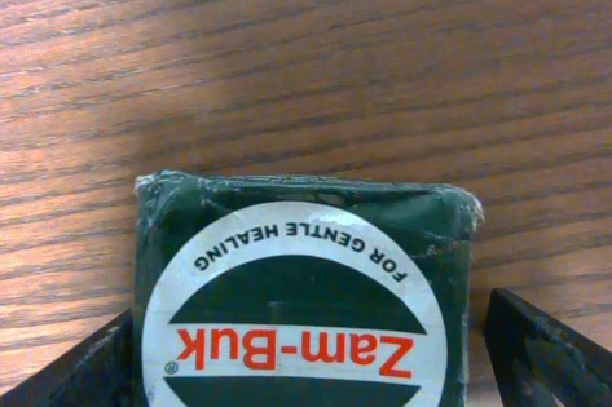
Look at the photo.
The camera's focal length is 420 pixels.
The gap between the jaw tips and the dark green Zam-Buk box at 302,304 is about 2.3 centimetres.
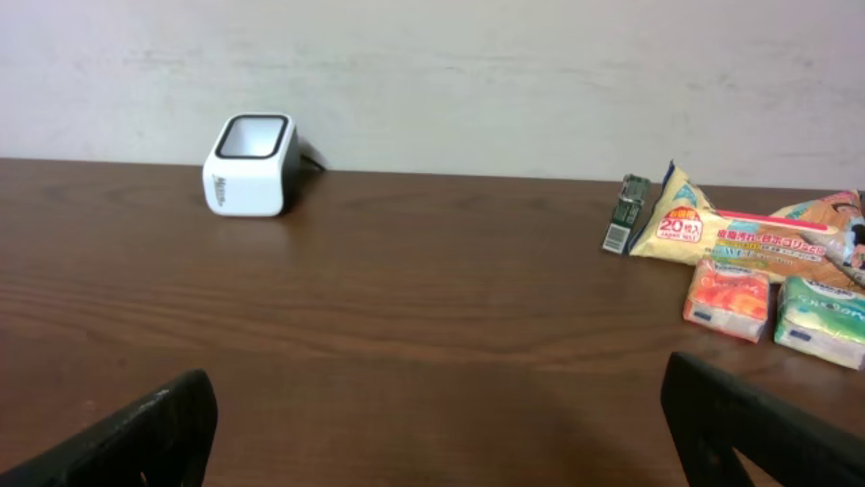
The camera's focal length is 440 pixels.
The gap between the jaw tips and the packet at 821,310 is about 38.2 centimetres.
